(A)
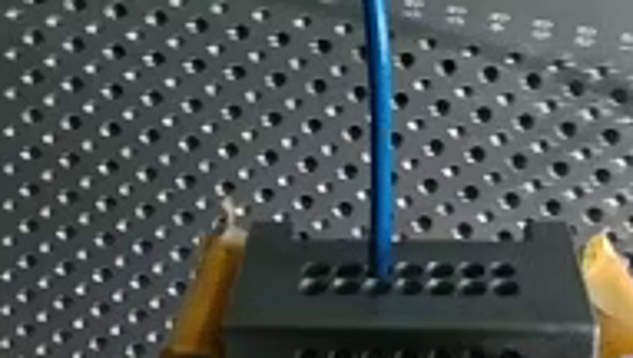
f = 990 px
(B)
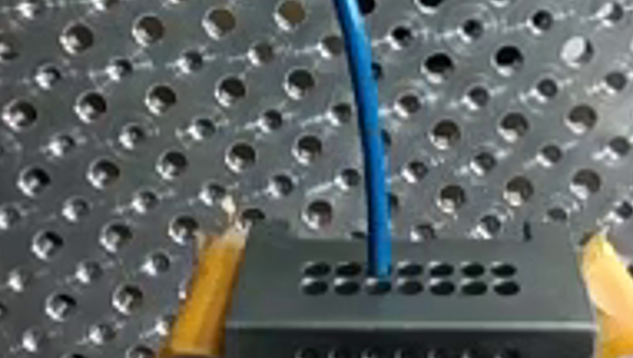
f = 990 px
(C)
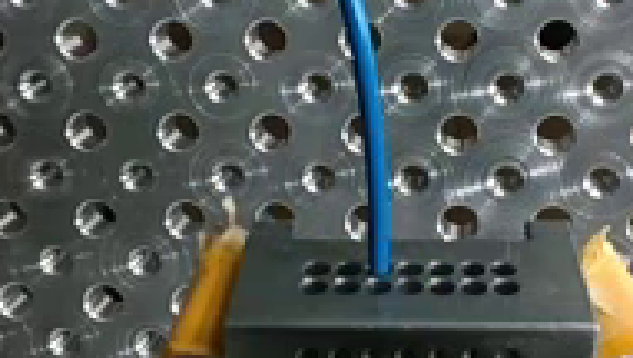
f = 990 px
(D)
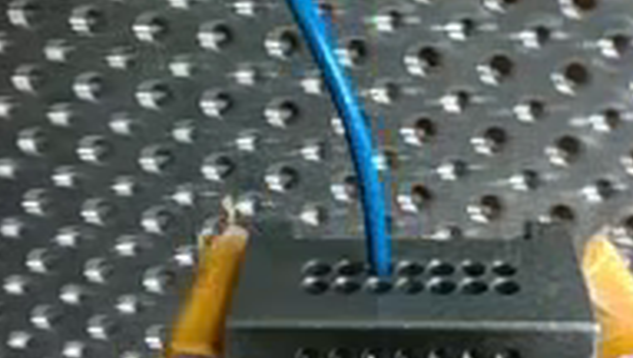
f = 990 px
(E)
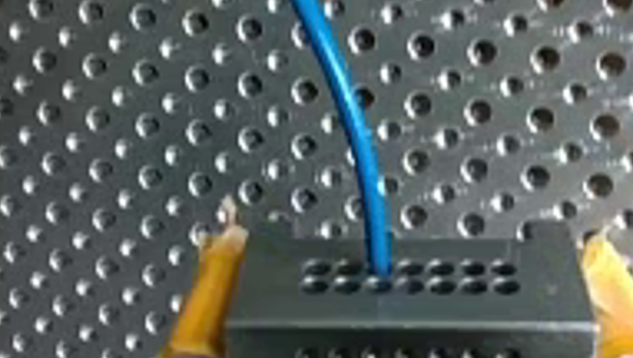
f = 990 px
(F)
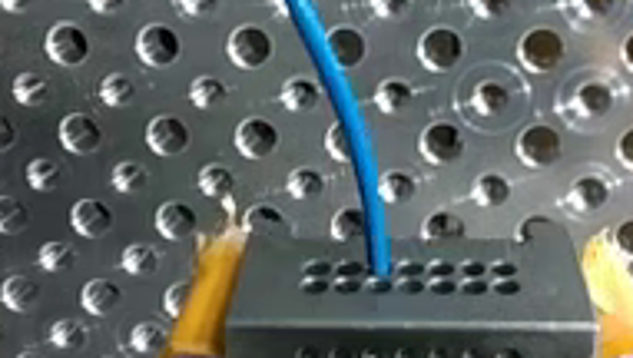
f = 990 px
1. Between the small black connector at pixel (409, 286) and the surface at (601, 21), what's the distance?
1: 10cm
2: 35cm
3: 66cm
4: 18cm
1
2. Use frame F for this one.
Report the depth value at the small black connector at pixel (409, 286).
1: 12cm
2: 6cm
1
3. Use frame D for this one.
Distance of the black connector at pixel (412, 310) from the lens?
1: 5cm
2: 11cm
2
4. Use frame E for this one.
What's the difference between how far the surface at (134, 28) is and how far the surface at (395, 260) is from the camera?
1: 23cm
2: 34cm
1
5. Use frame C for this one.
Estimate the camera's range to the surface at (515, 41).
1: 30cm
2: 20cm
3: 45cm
2
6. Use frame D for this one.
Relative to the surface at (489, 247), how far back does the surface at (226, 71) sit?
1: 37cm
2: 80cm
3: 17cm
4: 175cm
3
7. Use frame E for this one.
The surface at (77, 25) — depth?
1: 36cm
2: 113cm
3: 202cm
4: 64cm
1
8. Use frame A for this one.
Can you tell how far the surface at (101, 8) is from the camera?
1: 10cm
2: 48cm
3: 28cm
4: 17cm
2
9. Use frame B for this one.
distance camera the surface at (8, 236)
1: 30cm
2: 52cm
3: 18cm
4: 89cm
1
